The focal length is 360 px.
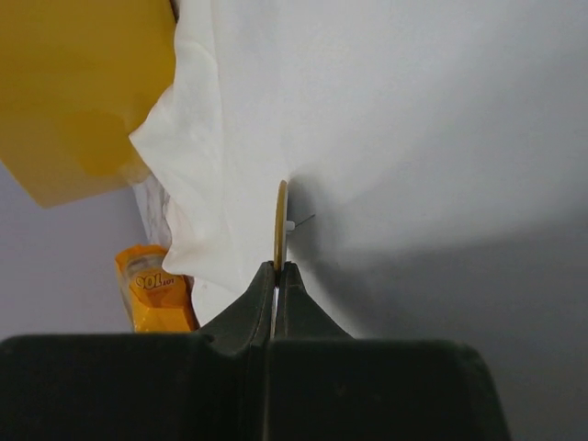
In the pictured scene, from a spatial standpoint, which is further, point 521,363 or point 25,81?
point 25,81

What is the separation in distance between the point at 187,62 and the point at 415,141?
0.158 meters

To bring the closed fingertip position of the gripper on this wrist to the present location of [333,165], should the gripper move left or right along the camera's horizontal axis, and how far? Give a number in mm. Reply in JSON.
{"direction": "right", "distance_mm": 19}

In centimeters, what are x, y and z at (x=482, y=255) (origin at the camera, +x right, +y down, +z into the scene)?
(4.4, 0.7, 8.4)

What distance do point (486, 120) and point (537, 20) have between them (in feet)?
0.063

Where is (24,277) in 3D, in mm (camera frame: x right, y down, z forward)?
(-453, 87, 592)

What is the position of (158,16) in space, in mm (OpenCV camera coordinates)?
(-85, -128, 218)

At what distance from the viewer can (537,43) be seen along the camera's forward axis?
0.065 meters

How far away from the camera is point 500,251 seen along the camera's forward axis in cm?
8.0

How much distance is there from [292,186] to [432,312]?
0.256 ft

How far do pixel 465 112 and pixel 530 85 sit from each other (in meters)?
0.014

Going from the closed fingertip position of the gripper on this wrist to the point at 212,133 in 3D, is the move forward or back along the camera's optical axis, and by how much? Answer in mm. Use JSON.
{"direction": "forward", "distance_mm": 72}

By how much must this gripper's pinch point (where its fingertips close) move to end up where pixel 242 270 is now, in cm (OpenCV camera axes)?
(-2.9, 1.1, 8.5)

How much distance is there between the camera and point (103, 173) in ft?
1.088

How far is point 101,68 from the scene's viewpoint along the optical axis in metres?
0.205

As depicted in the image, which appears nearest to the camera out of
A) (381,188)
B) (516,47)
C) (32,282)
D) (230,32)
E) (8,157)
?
(516,47)

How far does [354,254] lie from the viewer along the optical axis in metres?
0.128

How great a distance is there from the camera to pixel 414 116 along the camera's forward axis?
0.092 metres

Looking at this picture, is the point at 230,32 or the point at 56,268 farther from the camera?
the point at 56,268

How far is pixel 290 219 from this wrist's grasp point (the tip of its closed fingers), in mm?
25

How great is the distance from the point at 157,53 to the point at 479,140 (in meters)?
0.209

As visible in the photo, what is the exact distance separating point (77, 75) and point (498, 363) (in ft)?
0.777

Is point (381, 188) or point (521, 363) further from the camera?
point (381, 188)

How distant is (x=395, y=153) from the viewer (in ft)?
0.330

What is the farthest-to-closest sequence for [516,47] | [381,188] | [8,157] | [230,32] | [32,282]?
[32,282], [8,157], [230,32], [381,188], [516,47]

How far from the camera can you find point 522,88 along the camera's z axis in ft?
0.226

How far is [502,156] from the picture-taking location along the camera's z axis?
75 millimetres
